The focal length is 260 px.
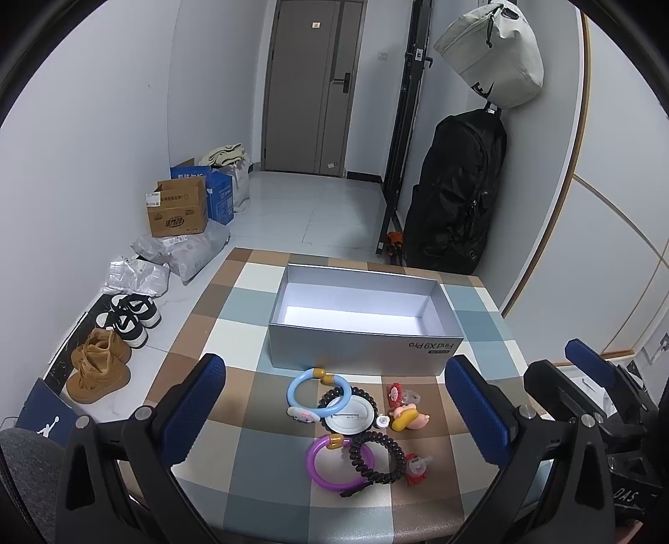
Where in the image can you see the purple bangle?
(330, 465)

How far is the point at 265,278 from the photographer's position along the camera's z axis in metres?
0.361

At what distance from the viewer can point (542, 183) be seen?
0.340m

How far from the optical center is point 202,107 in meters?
1.149

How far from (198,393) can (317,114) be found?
101.23 inches

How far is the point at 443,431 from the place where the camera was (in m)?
0.201

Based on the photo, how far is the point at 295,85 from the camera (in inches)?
73.15

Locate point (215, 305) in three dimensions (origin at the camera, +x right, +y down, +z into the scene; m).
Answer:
(-0.150, 0.025, 0.303)

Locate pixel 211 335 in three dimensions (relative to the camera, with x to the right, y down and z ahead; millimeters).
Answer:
(-138, 57, 264)

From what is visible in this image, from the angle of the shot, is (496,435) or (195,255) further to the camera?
(195,255)

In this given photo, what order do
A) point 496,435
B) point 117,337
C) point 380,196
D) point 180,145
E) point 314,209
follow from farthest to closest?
point 380,196
point 314,209
point 180,145
point 117,337
point 496,435

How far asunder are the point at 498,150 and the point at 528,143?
0.079m

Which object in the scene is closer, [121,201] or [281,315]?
[281,315]

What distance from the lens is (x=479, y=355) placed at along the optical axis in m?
0.282

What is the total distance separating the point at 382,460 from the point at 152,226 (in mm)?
1196

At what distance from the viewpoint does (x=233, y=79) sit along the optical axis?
1375mm

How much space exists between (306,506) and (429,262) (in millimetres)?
578

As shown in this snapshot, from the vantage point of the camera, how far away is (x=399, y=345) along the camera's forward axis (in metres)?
0.224
